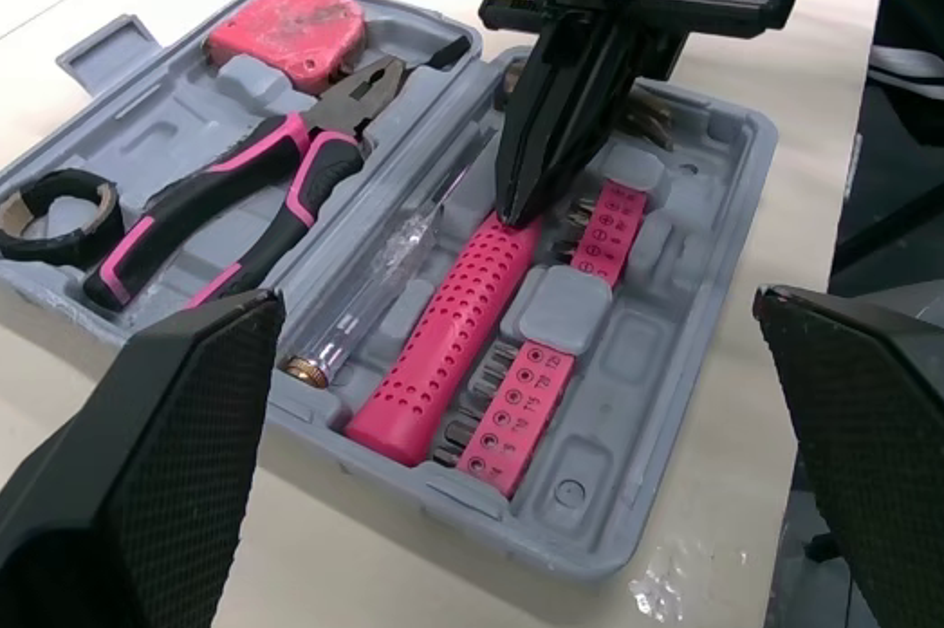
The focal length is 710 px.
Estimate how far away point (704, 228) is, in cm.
25.5
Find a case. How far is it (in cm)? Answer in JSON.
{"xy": [708, 260], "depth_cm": 23.7}
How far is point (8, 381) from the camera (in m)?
0.221
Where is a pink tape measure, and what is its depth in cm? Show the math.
Location: (293, 29)
Edge pixels: (231, 14), (355, 52)
Size in the image = √((355 − 231)² + (52 − 14)²) = 130 px
Physical size ≈ 5.9 cm
Depth = focal length × physical size / size in the image = 710 × 5.9 / 130 = 32.2 cm
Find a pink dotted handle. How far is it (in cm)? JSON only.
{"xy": [443, 349], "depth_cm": 21.0}
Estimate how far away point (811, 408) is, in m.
0.089
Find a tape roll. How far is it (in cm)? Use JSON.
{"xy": [51, 212], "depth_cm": 25.2}
